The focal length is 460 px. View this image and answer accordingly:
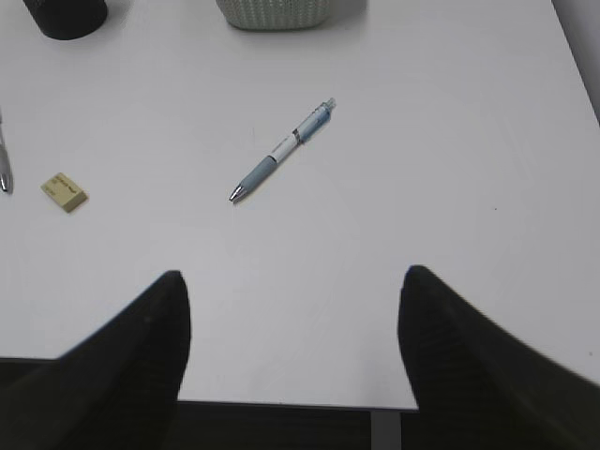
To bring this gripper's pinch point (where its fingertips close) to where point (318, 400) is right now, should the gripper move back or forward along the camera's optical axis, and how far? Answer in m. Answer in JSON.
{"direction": "forward", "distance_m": 0.189}

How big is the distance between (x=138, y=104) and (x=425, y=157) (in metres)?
0.28

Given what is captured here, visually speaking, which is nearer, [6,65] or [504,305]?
[504,305]

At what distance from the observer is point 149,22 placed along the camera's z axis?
51.1 centimetres

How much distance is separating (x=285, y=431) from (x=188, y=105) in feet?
0.99

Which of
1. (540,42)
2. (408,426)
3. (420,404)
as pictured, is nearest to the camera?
(420,404)

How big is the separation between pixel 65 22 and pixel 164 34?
0.328 ft

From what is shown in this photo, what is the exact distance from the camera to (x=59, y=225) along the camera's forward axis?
38.3 cm

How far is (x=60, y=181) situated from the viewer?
392 millimetres

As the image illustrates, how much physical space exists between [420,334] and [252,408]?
244 millimetres

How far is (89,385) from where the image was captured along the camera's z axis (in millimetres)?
70

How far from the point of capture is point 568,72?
1.502 ft

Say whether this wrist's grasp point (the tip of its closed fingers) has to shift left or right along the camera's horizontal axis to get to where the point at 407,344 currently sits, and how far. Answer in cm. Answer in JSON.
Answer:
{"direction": "right", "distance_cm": 2.7}

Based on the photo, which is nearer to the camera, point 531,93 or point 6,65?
point 531,93

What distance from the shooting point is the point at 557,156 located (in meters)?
0.41

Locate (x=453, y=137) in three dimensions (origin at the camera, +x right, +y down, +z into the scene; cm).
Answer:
(13.8, -6.4, 42.0)

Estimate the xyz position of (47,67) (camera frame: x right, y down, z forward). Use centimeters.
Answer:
(-26.2, -14.4, 47.8)

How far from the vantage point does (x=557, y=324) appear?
333mm

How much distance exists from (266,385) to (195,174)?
189 mm

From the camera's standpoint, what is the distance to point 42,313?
0.34 m

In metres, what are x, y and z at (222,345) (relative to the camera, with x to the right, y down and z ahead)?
(-0.057, 0.098, 0.329)

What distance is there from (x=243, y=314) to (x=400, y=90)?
0.865ft

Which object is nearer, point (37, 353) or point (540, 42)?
point (37, 353)

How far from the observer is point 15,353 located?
0.33 metres

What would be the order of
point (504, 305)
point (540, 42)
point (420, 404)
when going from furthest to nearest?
point (540, 42) > point (504, 305) > point (420, 404)

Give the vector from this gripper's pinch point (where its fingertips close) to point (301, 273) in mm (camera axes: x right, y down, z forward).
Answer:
(1, 25, 235)

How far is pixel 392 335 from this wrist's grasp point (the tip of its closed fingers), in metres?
0.23
